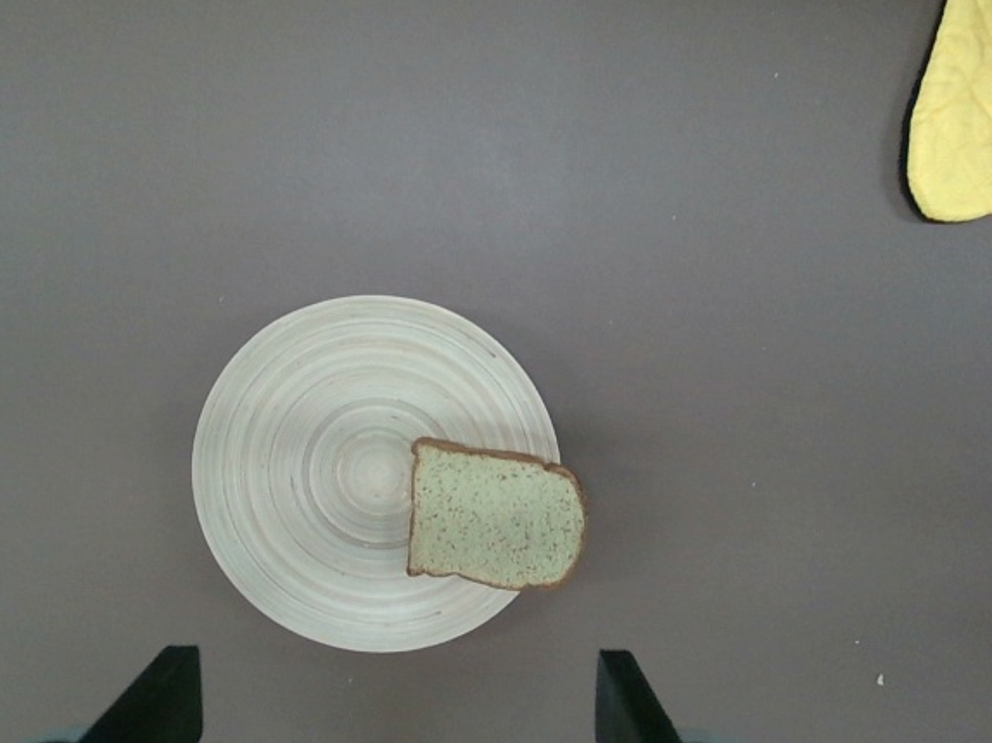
Query: If someone accidentally deleted half the image and the part of the plate @ (313, 415) survived, which half went, right or left?
1: left
2: right
Result: 2
Query: Which image half, right or left, should the arm drop a lid in so it is on the other side from the part of the plate @ (313, 415)?
1: left
2: right
Result: 2
Query: If this image is rotated 90 degrees clockwise, would the bread @ (498, 515) end up above or below the gripper?
1: above
2: below
Result: 2
